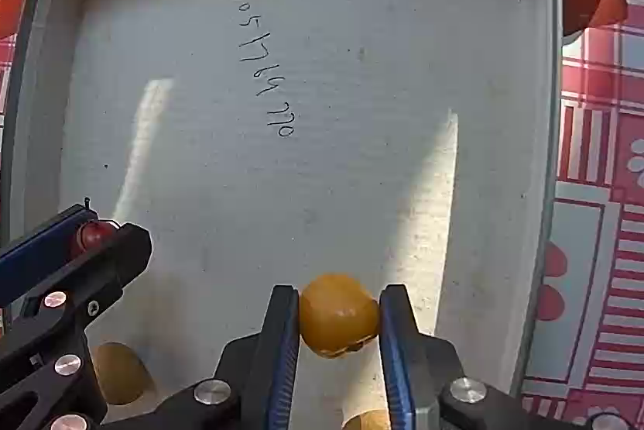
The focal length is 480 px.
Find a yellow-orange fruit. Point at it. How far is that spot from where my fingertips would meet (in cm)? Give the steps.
Where the fingertips would meet: pixel (339, 312), depth: about 12.9 cm
Yellow-orange fruit: pixel (338, 315), depth: about 11.0 cm
Ahead = object depth - fingertip depth = 11.0 - 12.9 = -1.9 cm
Right of the fingertips: about 0.0 cm
Down from the fingertips: about -0.5 cm
Total distance = sqrt(ahead^2 + right^2 + down^2) = sqrt((-1.9)^2 + 0.0^2 + (-0.5)^2) = 2.0 cm
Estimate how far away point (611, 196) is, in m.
0.137
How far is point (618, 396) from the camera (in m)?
0.134
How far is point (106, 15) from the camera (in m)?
0.193
